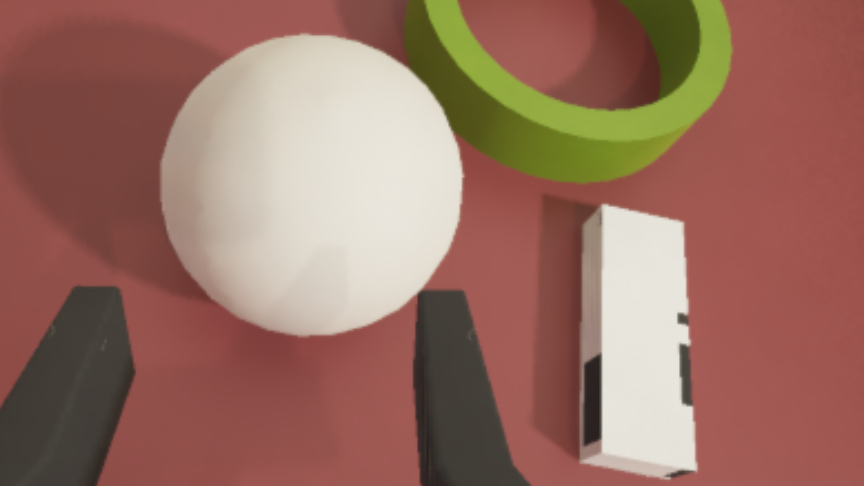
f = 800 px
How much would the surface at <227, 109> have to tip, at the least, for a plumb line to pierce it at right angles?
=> approx. 37°
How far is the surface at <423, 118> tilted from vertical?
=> approx. 53°
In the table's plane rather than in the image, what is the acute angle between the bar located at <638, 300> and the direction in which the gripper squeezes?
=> approx. 82°
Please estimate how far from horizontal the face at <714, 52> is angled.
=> approx. 0°
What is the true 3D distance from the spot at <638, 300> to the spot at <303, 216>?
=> approx. 10.2 cm
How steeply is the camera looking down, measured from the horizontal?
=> approx. 62°
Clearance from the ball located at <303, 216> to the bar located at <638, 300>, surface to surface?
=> approx. 4.7 cm
